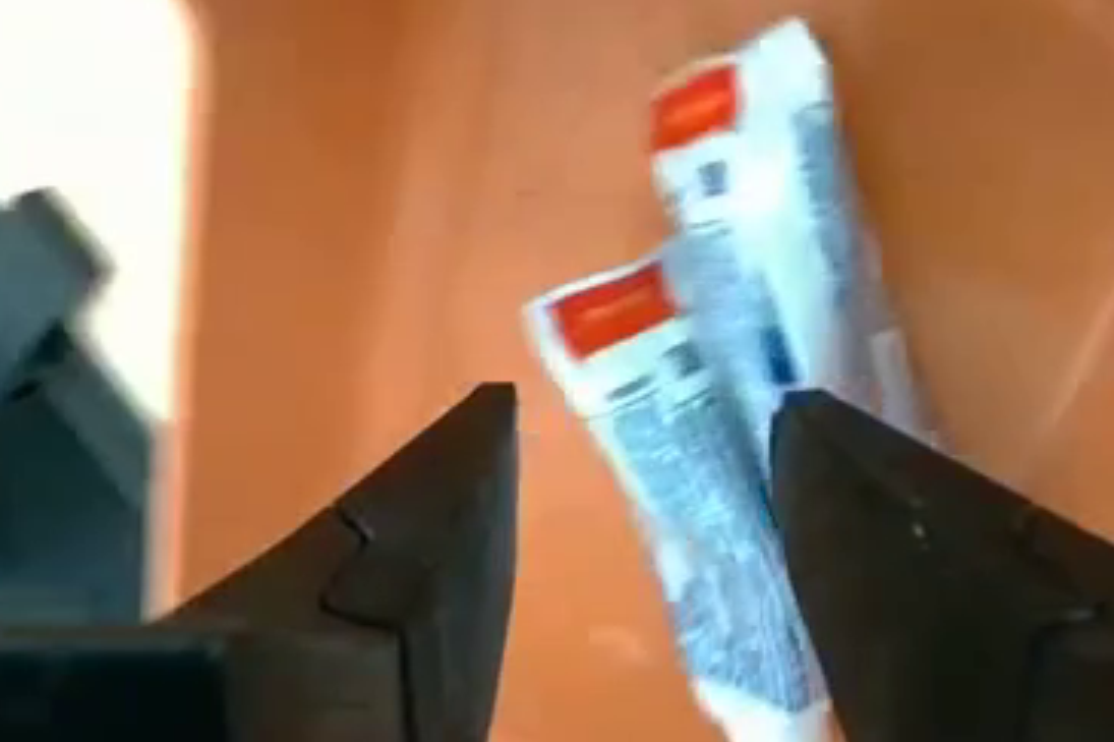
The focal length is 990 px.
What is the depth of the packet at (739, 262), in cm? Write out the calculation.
True size: about 2.9 cm
Edges: (671, 282), (862, 228)
Size in the image = sqrt((862 - 671)^2 + (282 - 228)^2) = 198 px
Depth = focal length * true size / size in the image = 990 * 2.9 / 198 = 14.5 cm
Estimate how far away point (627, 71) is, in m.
0.16
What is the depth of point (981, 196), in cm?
14.4
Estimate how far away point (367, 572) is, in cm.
6.4
